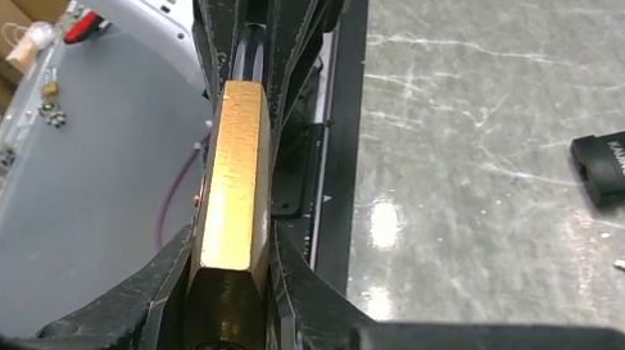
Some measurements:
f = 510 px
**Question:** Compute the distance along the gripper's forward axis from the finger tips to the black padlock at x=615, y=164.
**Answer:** Estimated 17.6 cm.

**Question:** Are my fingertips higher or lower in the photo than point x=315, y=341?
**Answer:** In the photo, the fingertips appear higher than point x=315, y=341.

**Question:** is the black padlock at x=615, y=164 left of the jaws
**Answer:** no

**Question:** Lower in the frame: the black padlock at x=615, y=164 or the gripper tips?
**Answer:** In the frame, the gripper tips appear lower than the black padlock at x=615, y=164.

